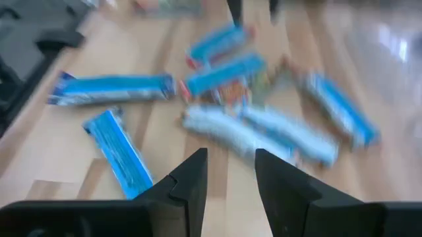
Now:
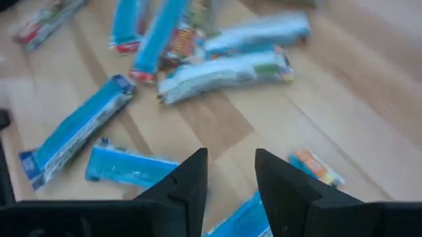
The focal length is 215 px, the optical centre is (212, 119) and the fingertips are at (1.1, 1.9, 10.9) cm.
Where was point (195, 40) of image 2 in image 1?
[241, 98]
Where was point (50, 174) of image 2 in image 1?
[65, 102]
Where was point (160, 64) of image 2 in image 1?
[204, 94]
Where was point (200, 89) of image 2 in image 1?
[214, 134]
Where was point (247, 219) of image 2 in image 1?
out of view
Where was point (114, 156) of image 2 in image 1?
[114, 128]
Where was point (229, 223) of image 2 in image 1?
out of view
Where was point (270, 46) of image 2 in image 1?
[291, 146]
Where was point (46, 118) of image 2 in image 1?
[102, 63]
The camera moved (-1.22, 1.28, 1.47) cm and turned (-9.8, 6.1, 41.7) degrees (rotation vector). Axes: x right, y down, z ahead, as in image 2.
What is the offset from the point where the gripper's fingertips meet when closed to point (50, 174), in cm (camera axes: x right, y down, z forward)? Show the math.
In image 1: (65, 102)
Lens distortion: small
Without the rotation = (65, 102) rotated by (9.8, -6.1, -41.7) degrees = (48, 183)
Disparity in y = 183 - 174 = 9 px, too small to triangulate
Estimated depth ≈ 19.8 cm
Right of the camera ≈ -15.1 cm
Down from the camera ≈ 5.1 cm
Offset = (right, down, depth) - fingertips = (-15.1, 5.1, 19.8) - (1.1, 1.9, 10.9) = (-16.2, 3.2, 8.9) cm
Would closing now pinch that exact spot? no
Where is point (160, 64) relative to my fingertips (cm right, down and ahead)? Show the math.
In image 1: (204, 94)
Lens distortion: small
Without the rotation = (204, 94) rotated by (9.8, -6.1, -41.7) degrees = (154, 79)
Disparity in y = 79 - 64 = 15 px
Pixels from centre = 79 - 119 = -40 px
Depth = (focal length * move down - pixels from centre * move ahead) / disparity = (215 * 1.28 - (-40) * 1.47) / 15 = (275.2 - (-58.8)) / 15 = 334 / 15 = 22.3 cm
Right of the camera = (x - centre x) * depth / focal length = (160 - 212) * 22.3 / 215 = -5.4 cm
Down from the camera = (y - centre y) * depth / focal length = (64 - 119) * 22.3 / 215 = -5.7 cm
Offset = (right, down, depth) - fingertips = (-5.4, -5.7, 22.3) - (1.1, 1.9, 10.9) = (-6.5, -7.6, 11.4) cm
Would closing now pinch that exact spot? no
